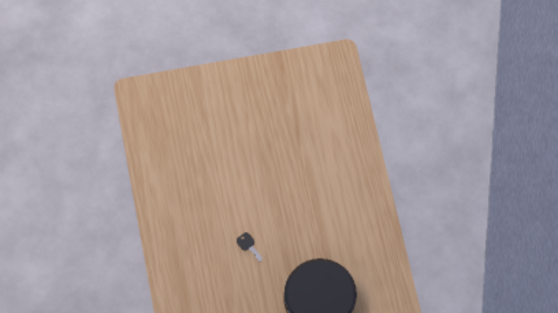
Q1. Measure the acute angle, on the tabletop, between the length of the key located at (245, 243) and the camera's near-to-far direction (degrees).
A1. 39 degrees

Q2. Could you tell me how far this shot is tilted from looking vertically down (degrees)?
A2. 19 degrees

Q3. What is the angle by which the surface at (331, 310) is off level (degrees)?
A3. 0 degrees

